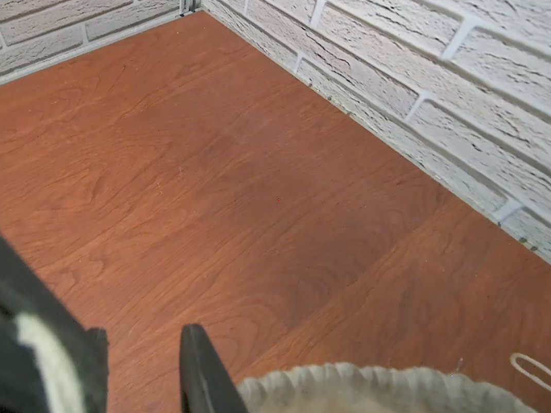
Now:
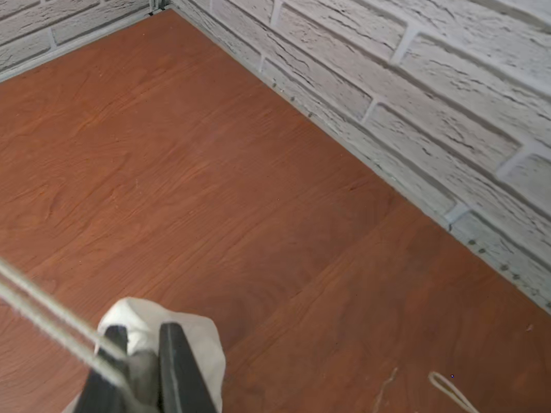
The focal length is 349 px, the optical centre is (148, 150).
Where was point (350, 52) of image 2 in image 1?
[397, 49]
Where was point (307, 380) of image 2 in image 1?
[371, 367]
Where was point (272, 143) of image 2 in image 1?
[314, 137]
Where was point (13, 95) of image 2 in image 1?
[50, 83]
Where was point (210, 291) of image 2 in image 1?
[263, 277]
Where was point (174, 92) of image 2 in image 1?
[212, 87]
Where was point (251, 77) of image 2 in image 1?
[288, 75]
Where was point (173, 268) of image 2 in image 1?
[223, 253]
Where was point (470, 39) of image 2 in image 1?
[531, 31]
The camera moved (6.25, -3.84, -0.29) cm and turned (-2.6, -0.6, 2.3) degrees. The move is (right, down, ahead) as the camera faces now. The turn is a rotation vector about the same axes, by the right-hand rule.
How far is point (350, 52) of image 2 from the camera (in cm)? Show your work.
Same point in image 1: (397, 49)
Lens distortion: small, but non-square pixels can throw off triangulation
Depth: about 43.2 cm
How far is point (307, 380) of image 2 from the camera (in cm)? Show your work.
Same point in image 1: (371, 367)
Lens distortion: small, but non-square pixels can throw off triangulation
Depth: about 31.7 cm
